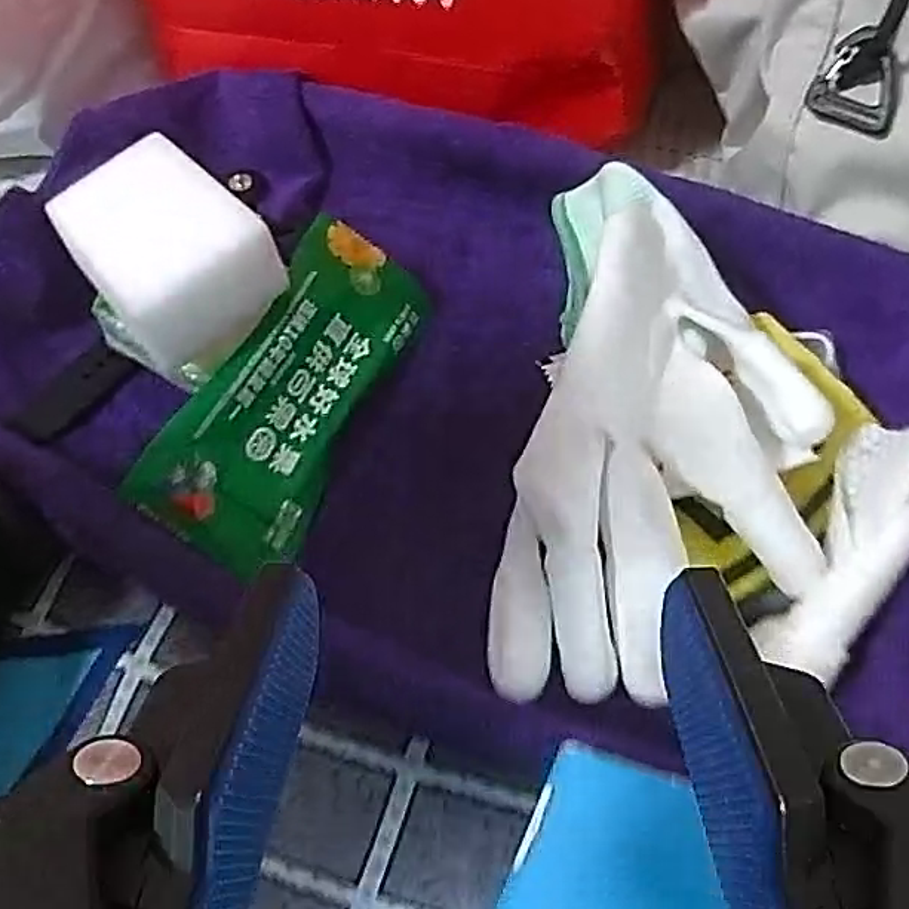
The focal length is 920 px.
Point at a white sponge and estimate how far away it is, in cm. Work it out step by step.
Pixel: (163, 238)
Edge pixels: (106, 301), (240, 202)
Size in the image = √((240 − 106)² + (301 − 202)²) = 167 px
Physical size ≈ 5.1 cm
Depth = focal length × physical size ÷ size in the image = 920 × 5.1 ÷ 167 = 28.1 cm
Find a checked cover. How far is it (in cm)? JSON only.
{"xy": [353, 845], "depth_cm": 21.5}
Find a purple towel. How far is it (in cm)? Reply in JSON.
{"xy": [420, 254], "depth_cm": 35.0}
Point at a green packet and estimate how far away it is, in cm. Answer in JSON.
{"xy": [282, 386], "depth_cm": 28.5}
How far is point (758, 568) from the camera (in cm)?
23.2
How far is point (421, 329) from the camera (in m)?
0.324
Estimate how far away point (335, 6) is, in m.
0.352
